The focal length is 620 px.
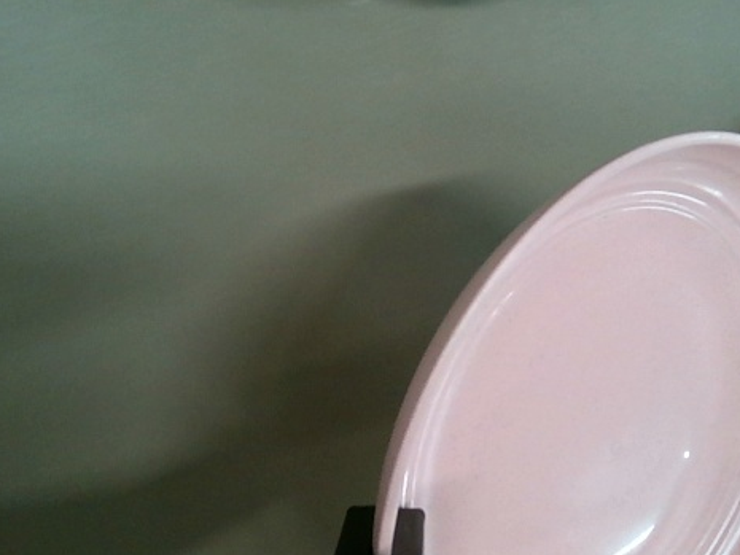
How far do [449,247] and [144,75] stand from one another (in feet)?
0.421

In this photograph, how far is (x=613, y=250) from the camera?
176mm

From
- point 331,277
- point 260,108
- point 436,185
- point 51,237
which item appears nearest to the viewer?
point 51,237

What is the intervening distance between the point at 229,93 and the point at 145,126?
0.091 ft

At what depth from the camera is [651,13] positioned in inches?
12.03

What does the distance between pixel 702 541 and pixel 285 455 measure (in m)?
0.152

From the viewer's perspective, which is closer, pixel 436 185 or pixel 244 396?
pixel 244 396

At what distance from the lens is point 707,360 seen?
0.651 ft

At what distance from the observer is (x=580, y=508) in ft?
0.612

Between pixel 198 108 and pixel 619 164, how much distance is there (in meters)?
0.122

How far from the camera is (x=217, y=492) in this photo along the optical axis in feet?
0.694

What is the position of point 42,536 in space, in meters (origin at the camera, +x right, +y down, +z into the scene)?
(-0.095, 0.075, 0.182)

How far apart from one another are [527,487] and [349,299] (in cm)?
9.3

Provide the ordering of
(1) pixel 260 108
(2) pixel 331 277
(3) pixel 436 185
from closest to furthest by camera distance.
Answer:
(1) pixel 260 108 → (2) pixel 331 277 → (3) pixel 436 185

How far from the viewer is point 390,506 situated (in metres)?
0.137

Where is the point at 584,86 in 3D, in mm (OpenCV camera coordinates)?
(101, -89, 286)

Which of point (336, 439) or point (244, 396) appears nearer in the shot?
point (244, 396)

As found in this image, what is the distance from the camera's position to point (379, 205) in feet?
0.761

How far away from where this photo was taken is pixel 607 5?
285mm

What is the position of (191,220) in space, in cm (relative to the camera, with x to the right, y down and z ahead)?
(-5.4, -1.7, 19.4)

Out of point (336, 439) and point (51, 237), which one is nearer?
point (51, 237)

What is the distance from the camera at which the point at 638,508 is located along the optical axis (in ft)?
0.646

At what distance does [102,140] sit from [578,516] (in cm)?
17.9
